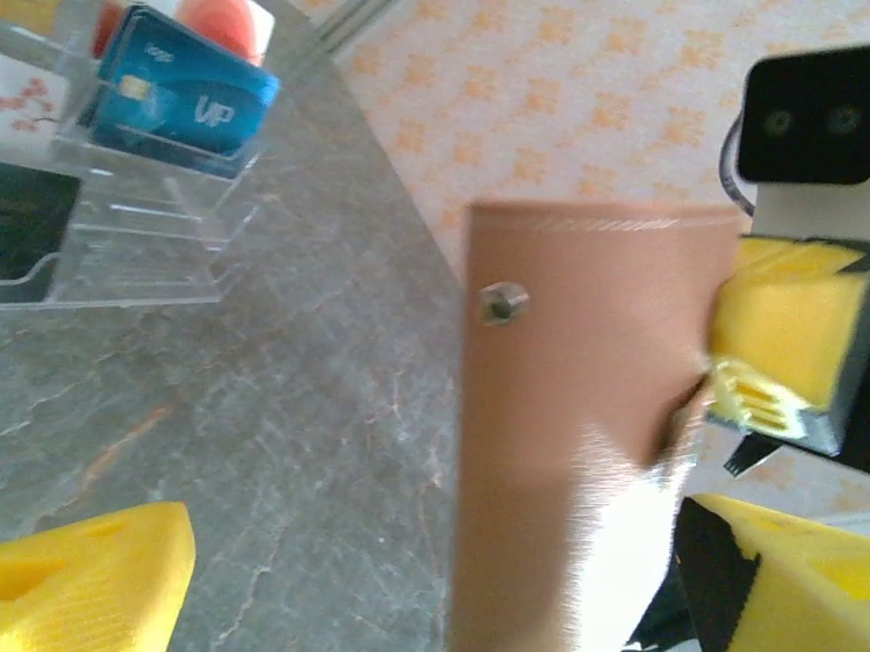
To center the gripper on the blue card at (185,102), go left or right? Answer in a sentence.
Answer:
Relative to the gripper, the blue card at (185,102) is on the left.
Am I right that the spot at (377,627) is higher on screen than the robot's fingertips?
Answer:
No.
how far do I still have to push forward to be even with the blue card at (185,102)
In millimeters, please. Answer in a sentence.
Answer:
The approach-axis offset between the TCP and the blue card at (185,102) is 189 mm.
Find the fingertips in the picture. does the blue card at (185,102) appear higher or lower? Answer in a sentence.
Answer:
The blue card at (185,102) is higher in the picture.
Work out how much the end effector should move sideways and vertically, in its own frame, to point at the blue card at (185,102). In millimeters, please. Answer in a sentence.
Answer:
In the gripper's frame, pointing the fingers straight at the blue card at (185,102) calls for a shift of 114 mm to the left and 59 mm up.
